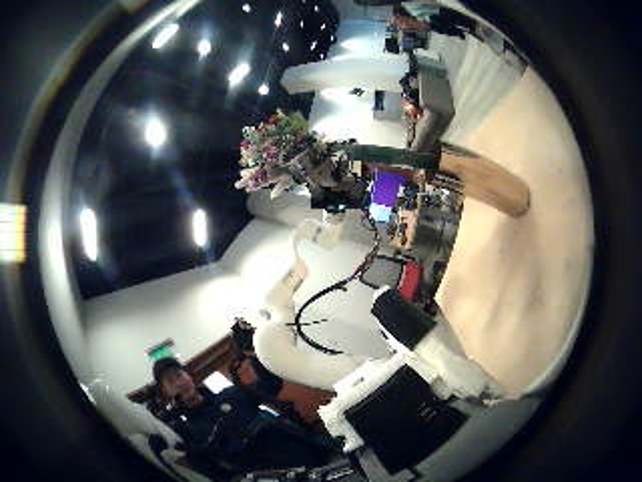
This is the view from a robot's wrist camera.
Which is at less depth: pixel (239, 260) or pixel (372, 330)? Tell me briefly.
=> The closer one is pixel (372, 330).
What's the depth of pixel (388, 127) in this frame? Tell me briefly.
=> Estimated at 3.32 m.
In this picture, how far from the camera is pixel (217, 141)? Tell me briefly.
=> The camera is 2.13 m from pixel (217, 141).
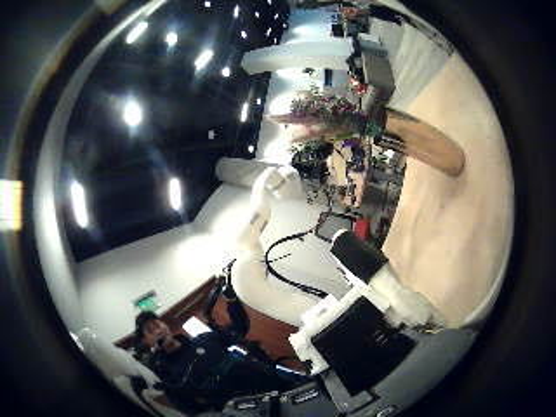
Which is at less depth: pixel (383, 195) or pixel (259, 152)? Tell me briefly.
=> The closer one is pixel (383, 195).
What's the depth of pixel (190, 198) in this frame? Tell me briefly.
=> Estimated at 2.72 m.
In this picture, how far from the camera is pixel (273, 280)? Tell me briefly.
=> The camera is 1.69 m from pixel (273, 280).
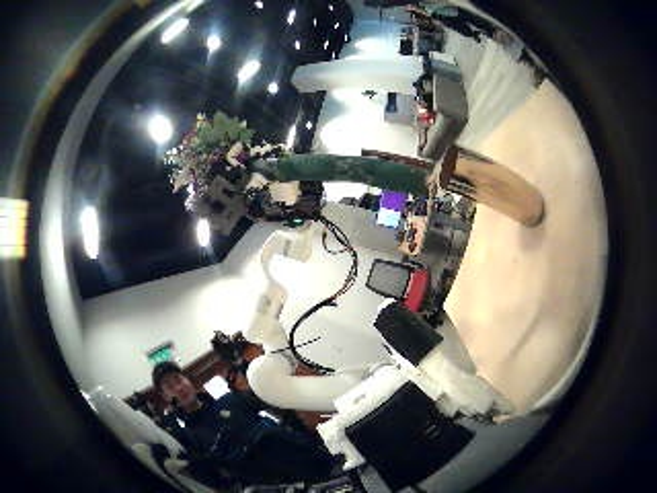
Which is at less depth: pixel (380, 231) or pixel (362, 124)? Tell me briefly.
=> The closer one is pixel (380, 231).
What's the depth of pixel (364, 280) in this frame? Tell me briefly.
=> Estimated at 2.27 m.
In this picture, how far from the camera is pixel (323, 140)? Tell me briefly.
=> The camera is 4.01 m from pixel (323, 140).
